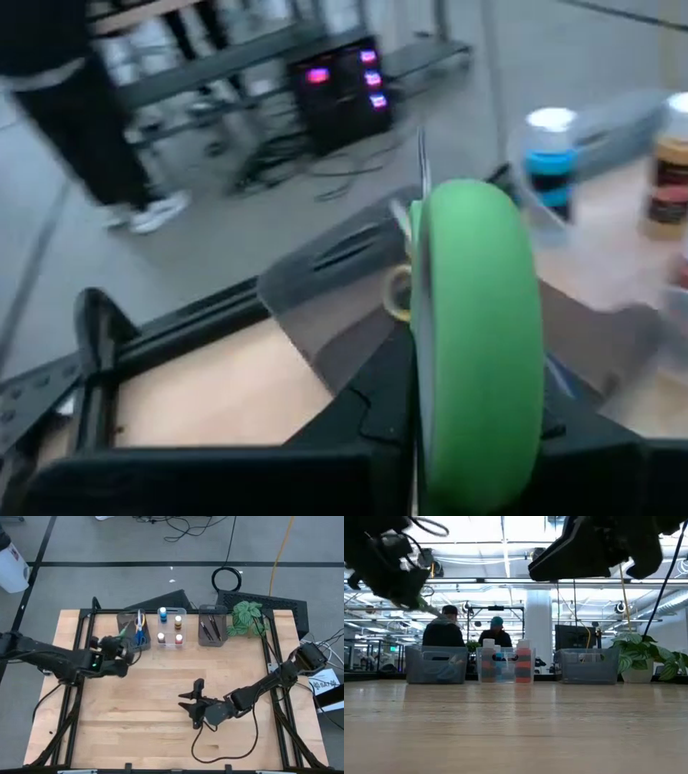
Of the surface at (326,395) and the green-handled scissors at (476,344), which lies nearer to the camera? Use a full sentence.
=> Between the surface at (326,395) and the green-handled scissors at (476,344), the lens is nearest to the green-handled scissors at (476,344).
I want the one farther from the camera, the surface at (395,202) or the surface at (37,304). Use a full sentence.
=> Of the surface at (395,202) and the surface at (37,304), the one with the larger depth is the surface at (37,304).
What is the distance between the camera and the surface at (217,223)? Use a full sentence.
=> Looking through the camera, the surface at (217,223) is about 223 centimetres away.
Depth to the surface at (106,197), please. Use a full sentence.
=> From where the picture was taken, the surface at (106,197) is about 216 centimetres away.
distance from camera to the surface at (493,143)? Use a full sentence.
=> The surface at (493,143) is at a depth of 207 centimetres.
